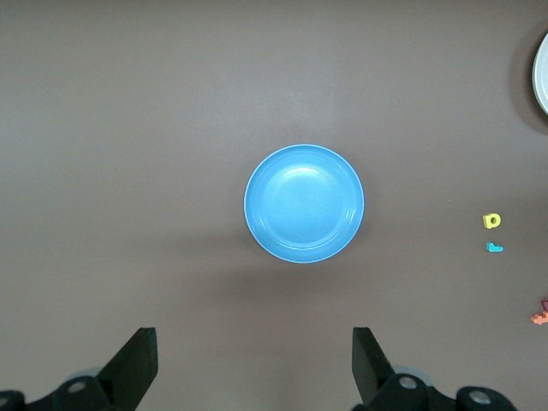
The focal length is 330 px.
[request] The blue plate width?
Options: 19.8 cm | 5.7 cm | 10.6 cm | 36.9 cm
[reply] 19.8 cm
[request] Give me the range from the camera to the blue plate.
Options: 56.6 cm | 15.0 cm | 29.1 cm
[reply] 56.6 cm
